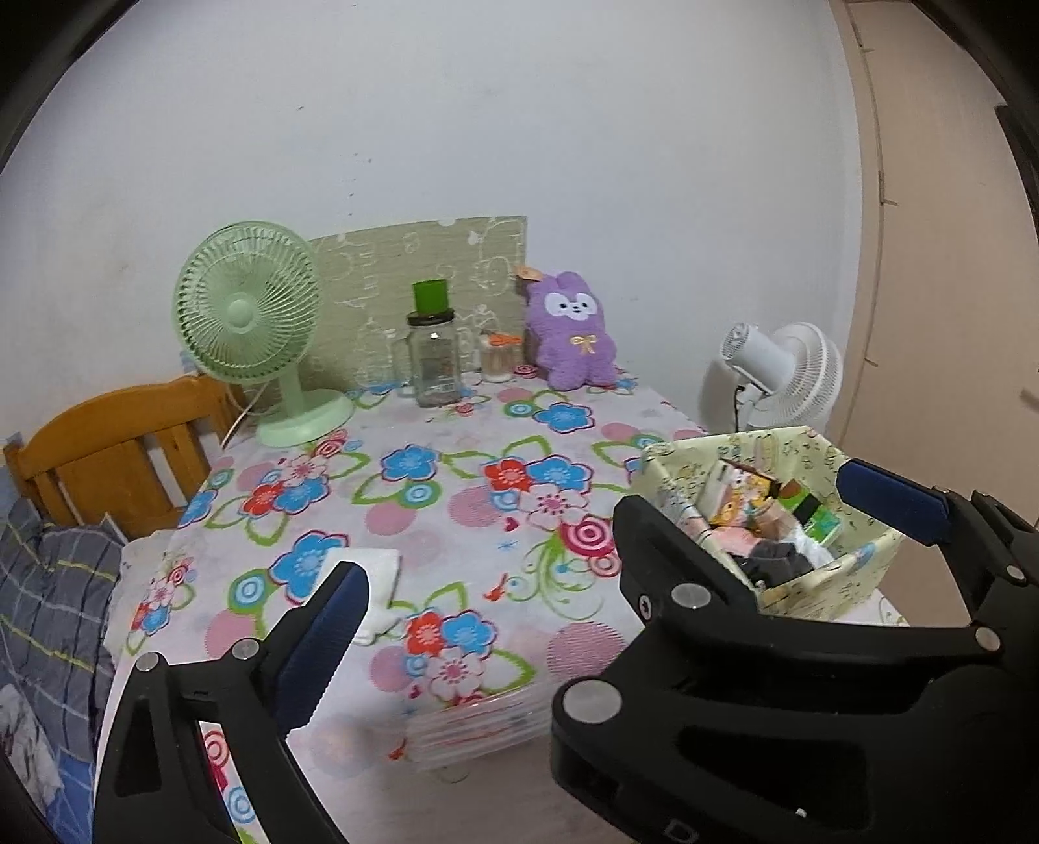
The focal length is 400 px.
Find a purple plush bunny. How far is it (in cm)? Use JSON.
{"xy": [571, 334], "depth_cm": 62.0}
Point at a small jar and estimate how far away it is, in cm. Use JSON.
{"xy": [499, 357], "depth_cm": 65.5}
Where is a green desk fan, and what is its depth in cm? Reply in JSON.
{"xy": [250, 324], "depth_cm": 38.0}
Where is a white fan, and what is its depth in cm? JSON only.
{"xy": [789, 383], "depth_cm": 69.9}
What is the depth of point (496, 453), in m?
0.481
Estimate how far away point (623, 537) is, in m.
0.099
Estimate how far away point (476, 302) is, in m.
0.679
